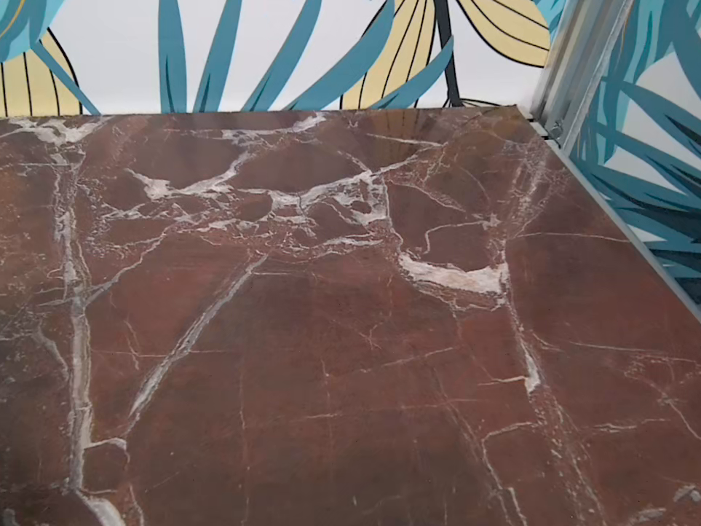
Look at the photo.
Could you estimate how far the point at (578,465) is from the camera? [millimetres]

It's about 216 mm away.

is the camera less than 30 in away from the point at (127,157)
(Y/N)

Y.

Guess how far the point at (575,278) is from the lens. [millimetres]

About 302 mm from the camera.

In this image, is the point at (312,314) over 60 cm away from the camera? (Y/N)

N.

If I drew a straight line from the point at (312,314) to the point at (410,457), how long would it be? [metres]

roughly 0.087 m

